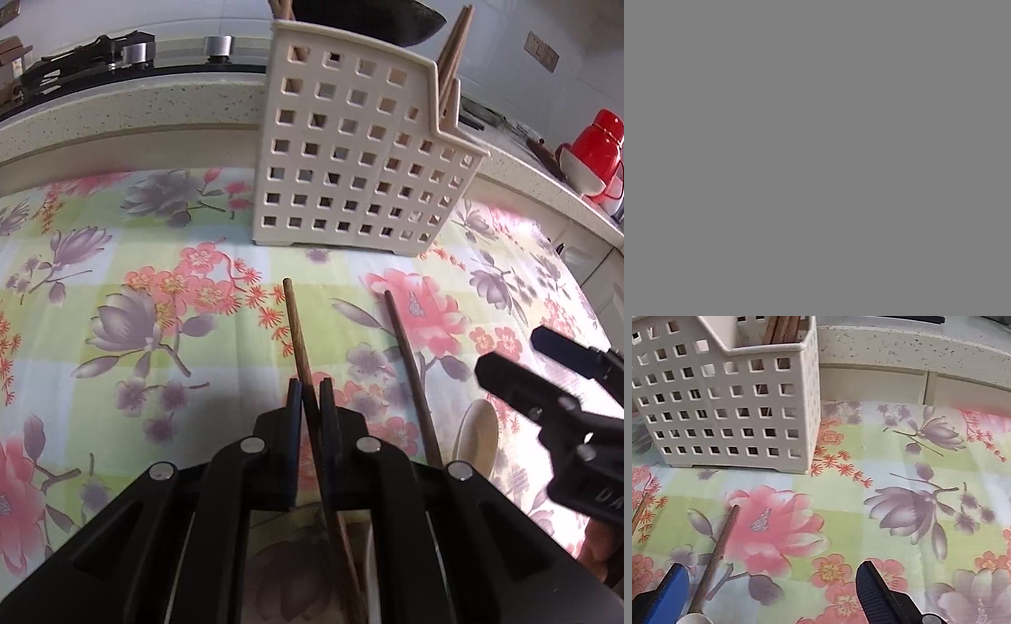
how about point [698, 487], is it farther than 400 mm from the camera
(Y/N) N
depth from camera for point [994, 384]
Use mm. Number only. 249
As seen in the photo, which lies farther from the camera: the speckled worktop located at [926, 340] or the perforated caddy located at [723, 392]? speckled worktop
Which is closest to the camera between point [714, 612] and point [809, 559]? point [714, 612]
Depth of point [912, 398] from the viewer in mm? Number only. 287
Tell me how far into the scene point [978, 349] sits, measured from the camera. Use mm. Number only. 217
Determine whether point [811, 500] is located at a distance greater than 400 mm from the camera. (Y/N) N
